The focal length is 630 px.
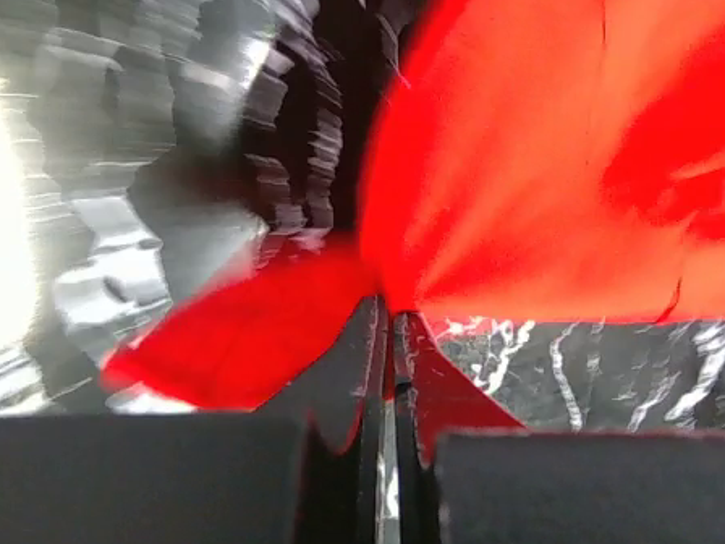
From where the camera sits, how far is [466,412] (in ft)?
0.27

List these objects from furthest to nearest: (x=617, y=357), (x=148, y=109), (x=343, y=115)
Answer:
1. (x=617, y=357)
2. (x=343, y=115)
3. (x=148, y=109)

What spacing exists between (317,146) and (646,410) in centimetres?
24.5

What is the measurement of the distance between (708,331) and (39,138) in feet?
1.11

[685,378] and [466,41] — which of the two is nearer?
[466,41]

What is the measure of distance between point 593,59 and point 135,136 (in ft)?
0.58

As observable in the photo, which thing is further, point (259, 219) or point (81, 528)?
point (259, 219)

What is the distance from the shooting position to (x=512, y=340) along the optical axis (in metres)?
0.30

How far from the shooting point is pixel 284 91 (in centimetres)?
23.0

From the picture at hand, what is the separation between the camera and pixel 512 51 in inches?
9.12

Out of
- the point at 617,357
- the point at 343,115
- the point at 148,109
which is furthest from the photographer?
the point at 617,357

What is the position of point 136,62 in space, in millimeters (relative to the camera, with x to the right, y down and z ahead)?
(-75, -70, 212)

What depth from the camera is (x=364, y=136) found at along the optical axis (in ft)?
0.80

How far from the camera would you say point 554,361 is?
0.32 m

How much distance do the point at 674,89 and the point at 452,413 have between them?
0.23 metres

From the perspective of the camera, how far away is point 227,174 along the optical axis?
0.767 feet

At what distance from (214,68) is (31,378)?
0.428 feet

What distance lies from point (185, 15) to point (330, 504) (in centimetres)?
20.1

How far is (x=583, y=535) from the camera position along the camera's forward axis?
30mm

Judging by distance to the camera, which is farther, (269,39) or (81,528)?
(269,39)

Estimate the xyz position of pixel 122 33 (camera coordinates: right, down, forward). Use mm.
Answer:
(-79, -79, 207)

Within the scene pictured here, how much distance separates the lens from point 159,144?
22.3cm

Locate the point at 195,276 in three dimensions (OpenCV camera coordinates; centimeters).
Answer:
(-6.3, 0.1, 24.4)
